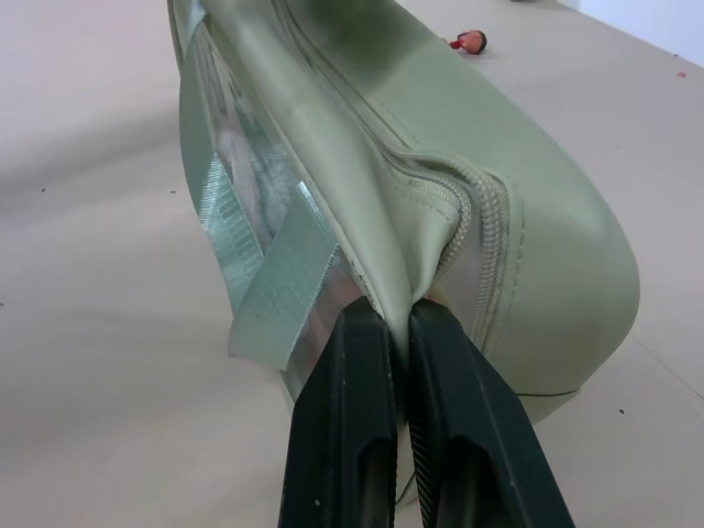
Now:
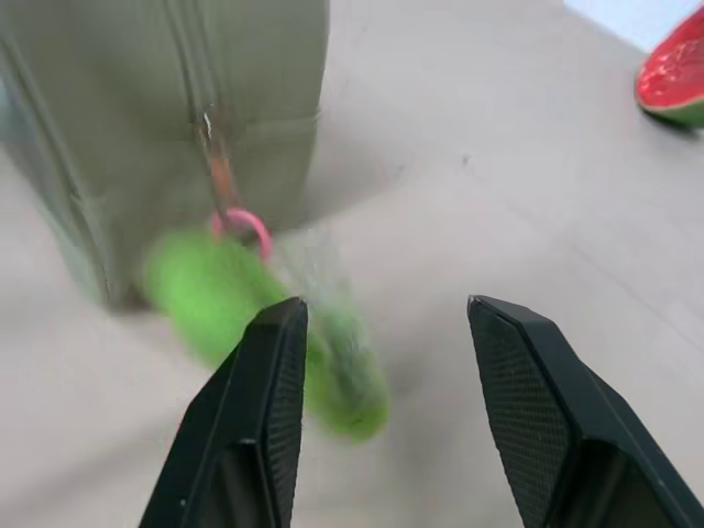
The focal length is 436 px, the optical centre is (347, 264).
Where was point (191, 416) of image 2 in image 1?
on the gripper
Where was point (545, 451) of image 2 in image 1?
on the gripper
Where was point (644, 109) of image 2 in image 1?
out of view
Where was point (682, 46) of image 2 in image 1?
out of view
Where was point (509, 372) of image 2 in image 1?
on the gripper
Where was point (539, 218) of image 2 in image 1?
out of view
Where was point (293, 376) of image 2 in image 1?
on the gripper
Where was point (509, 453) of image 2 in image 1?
on the gripper
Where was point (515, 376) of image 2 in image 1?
on the gripper
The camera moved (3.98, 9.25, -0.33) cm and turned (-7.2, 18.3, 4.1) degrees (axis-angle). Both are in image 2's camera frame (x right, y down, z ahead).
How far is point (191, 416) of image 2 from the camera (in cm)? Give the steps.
Match in image 1: it moves with the camera, so can't triangulate
Depth ≈ 6.4 cm
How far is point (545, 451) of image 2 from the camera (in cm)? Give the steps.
Match in image 1: it moves with the camera, so can't triangulate
Depth ≈ 6.6 cm
